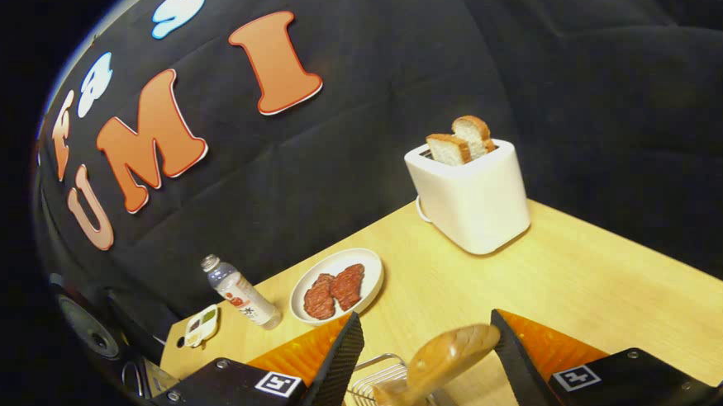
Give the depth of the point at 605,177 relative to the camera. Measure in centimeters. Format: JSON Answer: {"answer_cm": 44.2}
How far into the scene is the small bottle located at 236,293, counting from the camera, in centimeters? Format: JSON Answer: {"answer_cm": 41.6}
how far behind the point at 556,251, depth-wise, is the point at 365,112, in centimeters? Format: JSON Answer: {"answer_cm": 33.3}
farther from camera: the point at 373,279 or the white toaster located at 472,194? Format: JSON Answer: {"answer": "point at 373,279"}
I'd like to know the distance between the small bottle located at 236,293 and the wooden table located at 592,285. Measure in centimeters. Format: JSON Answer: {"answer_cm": 53.6}
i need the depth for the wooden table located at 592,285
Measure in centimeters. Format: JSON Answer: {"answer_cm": 19.8}
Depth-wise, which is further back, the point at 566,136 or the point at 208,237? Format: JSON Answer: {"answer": "point at 208,237"}
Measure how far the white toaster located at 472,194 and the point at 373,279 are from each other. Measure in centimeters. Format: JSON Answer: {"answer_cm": 23.3}
